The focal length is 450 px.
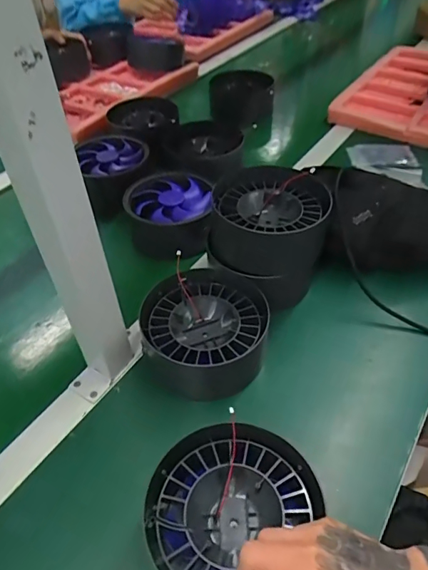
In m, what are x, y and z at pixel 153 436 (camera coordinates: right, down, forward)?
(-0.062, 0.156, 0.461)

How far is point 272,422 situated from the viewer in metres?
0.461

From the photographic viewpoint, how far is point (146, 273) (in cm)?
72.1

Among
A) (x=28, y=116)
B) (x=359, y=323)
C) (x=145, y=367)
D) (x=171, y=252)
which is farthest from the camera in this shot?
(x=171, y=252)

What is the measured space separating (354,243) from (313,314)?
110mm

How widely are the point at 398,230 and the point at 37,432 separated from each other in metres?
0.491

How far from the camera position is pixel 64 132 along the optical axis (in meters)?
0.319

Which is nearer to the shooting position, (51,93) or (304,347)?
(51,93)

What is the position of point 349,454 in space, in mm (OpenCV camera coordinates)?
(132, 166, 437)

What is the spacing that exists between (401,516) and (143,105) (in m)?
0.832

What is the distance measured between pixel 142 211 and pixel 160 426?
30.8 cm

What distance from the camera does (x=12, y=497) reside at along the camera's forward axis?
408 millimetres

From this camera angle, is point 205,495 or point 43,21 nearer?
point 205,495

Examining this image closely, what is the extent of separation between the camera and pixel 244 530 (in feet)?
1.202

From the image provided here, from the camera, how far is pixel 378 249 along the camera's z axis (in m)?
0.596

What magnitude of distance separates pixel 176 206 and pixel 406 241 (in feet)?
1.058

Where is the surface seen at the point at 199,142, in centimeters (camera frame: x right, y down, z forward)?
(-2.7, -26.7, 83.5)

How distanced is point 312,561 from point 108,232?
54.4cm

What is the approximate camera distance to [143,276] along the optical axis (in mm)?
722

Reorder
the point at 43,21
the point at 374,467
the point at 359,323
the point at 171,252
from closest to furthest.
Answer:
the point at 374,467 < the point at 359,323 < the point at 171,252 < the point at 43,21

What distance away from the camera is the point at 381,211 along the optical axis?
57.9cm

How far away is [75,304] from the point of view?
42.1 centimetres

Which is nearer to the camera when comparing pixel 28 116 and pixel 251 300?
pixel 28 116
